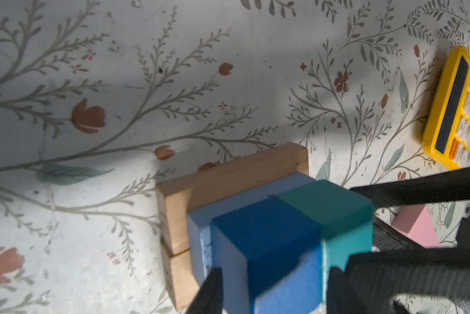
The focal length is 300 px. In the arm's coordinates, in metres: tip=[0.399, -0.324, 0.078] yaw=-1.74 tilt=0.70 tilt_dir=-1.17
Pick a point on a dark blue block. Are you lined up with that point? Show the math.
Dark blue block: at (266, 242)
Where the gripper would land if lowered vertically: (269, 285)
Error right in the picture ~ 0.003 m
Error up in the picture ~ 0.011 m
Picture right, in the arm's axes = (cos(yaw), sin(yaw)) = (cos(-1.74), sin(-1.74)) = (-0.168, -0.986)
Picture up, in the arm's axes = (-sin(yaw), cos(yaw)) = (0.986, -0.168)
Move = error right * picture right + error up * picture up = 0.003 * (-0.168, -0.986) + 0.011 * (0.986, -0.168) = (0.010, -0.005) m
Target = tip + move = (0.399, -0.324) + (0.010, -0.005) = (0.409, -0.329) m
Length of the move = sqrt(0.010**2 + (-0.005)**2) = 0.011 m
Lined up (within 0.02 m)? 0.011 < 0.02, so yes
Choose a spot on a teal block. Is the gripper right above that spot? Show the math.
Teal block: at (338, 208)
Where the gripper would land if lowered vertically: (269, 285)
Error right in the picture ~ 0.037 m
Error up in the picture ~ 0.012 m
Picture right, in the arm's axes = (cos(yaw), sin(yaw)) = (cos(-1.74), sin(-1.74)) = (-0.168, -0.986)
Picture up, in the arm's axes = (-sin(yaw), cos(yaw)) = (0.986, -0.168)
Move = error right * picture right + error up * picture up = 0.037 * (-0.168, -0.986) + 0.012 * (0.986, -0.168) = (0.006, -0.038) m
Target = tip + move = (0.399, -0.324) + (0.006, -0.038) = (0.405, -0.362) m
Length of the move = sqrt(0.006**2 + (-0.038)**2) = 0.038 m
Lined up (within 0.02 m)? 0.038 >= 0.02, so no
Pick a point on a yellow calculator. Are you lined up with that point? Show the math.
Yellow calculator: at (464, 118)
Where the gripper would land if lowered vertically: (269, 285)
Error right in the picture ~ 0.231 m
Error up in the picture ~ 0.027 m
Picture right, in the arm's axes = (cos(yaw), sin(yaw)) = (cos(-1.74), sin(-1.74)) = (-0.168, -0.986)
Picture up, in the arm's axes = (-sin(yaw), cos(yaw)) = (0.986, -0.168)
Move = error right * picture right + error up * picture up = 0.231 * (-0.168, -0.986) + 0.027 * (0.986, -0.168) = (-0.012, -0.232) m
Target = tip + move = (0.399, -0.324) + (-0.012, -0.232) = (0.387, -0.556) m
Length of the move = sqrt((-0.012)**2 + (-0.232)**2) = 0.232 m
Lined up (within 0.02 m)? 0.232 >= 0.02, so no
